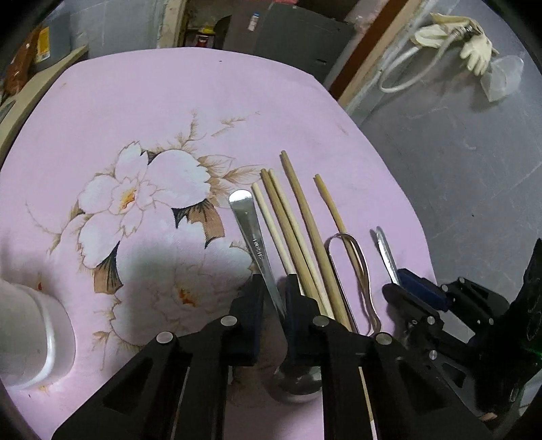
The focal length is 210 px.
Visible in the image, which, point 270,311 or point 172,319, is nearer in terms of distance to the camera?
point 172,319

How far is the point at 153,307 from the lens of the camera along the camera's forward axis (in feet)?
0.300

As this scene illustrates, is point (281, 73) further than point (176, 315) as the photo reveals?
Yes

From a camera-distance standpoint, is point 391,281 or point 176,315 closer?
point 176,315

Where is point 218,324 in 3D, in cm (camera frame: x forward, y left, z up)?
(7.5, 2.1, -3.9)

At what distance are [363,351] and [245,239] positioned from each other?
0.094 metres

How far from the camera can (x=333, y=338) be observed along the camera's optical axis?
0.221 ft

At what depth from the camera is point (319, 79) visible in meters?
0.933

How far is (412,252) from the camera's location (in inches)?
7.12

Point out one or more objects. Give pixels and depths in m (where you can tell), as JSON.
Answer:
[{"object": "white plastic holder", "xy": [27, 335]}, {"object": "loop handle", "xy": [352, 267], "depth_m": 0.147}]

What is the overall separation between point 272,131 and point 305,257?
12.2 cm

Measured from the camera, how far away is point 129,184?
0.114m

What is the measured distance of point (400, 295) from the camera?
13.3 centimetres

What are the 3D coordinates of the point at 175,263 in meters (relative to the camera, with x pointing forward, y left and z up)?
(0.107, 0.054, -0.020)

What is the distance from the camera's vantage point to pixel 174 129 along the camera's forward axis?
14.5cm

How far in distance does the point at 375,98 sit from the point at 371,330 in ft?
2.956

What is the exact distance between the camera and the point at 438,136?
1.653 feet

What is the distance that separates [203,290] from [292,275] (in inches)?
2.04
